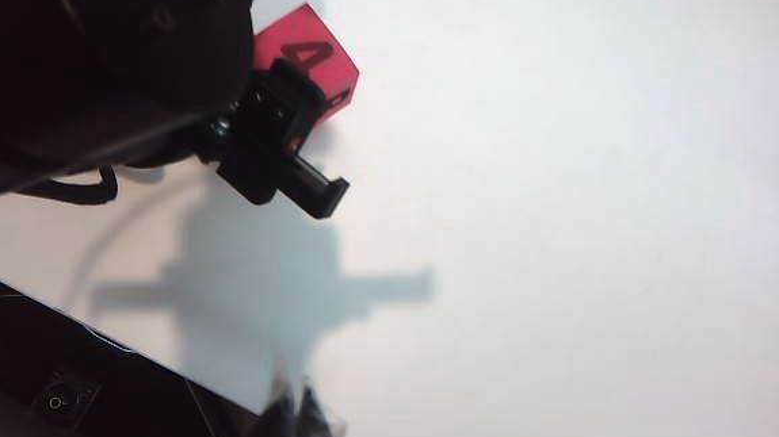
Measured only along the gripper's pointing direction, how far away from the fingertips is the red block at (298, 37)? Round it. 25 centimetres
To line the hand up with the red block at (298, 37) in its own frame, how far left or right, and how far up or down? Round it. left 3 centimetres; down 3 centimetres
